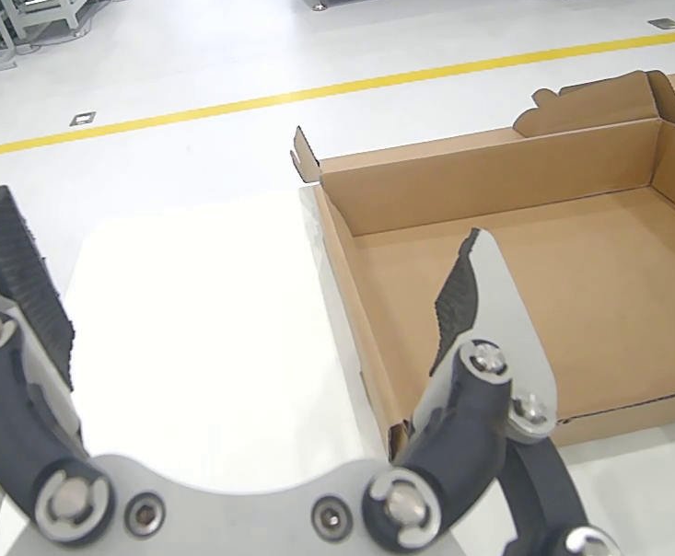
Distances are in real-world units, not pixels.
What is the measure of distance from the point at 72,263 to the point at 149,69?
1549 mm

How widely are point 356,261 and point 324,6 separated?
2.927m

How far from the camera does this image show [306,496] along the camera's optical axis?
6.9cm

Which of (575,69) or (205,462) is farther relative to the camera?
(575,69)

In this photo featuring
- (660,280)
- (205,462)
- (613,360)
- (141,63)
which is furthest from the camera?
(141,63)

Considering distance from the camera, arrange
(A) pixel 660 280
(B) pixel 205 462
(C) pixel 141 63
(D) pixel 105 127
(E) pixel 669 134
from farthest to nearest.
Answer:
(C) pixel 141 63
(D) pixel 105 127
(E) pixel 669 134
(A) pixel 660 280
(B) pixel 205 462

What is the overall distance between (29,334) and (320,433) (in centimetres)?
26.1

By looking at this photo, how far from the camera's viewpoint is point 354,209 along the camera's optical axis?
411mm

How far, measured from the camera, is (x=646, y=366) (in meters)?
0.338

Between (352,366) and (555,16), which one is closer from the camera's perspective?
(352,366)

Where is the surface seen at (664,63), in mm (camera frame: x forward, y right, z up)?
(2035, 1419, 922)

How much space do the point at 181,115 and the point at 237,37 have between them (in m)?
0.932

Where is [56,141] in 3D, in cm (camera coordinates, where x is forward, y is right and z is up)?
(184.0, -134.0, 64.4)

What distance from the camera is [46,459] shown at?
64 mm

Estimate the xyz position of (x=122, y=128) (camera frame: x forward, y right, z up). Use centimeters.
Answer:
(189.3, -101.1, 70.6)

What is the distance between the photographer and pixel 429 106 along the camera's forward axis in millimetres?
1885

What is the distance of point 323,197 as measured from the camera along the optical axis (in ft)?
1.211

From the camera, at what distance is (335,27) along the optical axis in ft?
8.203

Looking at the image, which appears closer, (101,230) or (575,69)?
(101,230)

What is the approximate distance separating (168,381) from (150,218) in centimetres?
19.7

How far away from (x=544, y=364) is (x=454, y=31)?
268.0 cm

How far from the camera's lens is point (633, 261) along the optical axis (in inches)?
15.67

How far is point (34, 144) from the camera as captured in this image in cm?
183.1
